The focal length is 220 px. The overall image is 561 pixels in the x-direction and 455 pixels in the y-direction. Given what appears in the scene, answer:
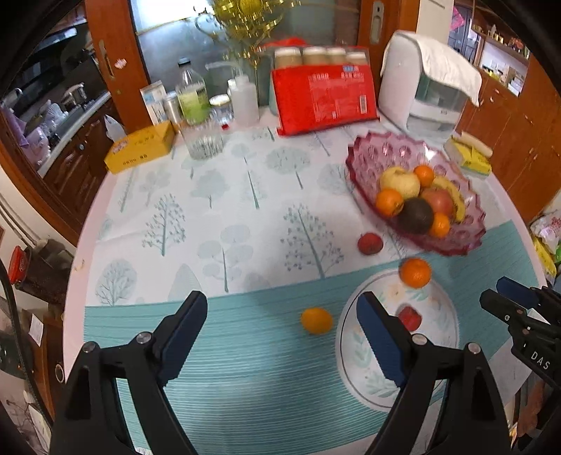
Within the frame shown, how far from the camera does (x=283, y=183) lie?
37.0cm

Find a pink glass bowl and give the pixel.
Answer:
[364, 165]

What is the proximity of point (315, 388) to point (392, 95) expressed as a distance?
664mm

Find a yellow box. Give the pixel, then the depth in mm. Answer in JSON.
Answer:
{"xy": [140, 151], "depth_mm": 406}

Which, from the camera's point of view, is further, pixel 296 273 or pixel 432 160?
pixel 432 160

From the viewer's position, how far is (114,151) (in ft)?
1.328

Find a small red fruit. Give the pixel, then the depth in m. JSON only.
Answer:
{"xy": [408, 317], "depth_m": 0.217}

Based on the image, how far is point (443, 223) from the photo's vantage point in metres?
0.255

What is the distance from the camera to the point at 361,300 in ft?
0.350

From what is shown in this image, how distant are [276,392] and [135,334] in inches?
8.19

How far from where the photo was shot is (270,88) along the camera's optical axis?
0.468 m

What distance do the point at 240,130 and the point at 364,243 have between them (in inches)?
15.54

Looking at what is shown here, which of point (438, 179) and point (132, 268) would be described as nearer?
point (132, 268)

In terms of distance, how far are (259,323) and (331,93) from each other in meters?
0.467

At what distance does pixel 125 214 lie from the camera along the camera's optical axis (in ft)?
1.145

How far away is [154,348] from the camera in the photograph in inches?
2.54

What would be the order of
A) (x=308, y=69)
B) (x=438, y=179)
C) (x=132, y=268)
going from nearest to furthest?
(x=132, y=268) → (x=438, y=179) → (x=308, y=69)

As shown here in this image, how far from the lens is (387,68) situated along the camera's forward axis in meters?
0.396

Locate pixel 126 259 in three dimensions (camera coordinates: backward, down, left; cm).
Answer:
(-29.8, 3.8, 26.0)

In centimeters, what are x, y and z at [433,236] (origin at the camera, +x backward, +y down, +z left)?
(-27.2, -0.1, -23.8)
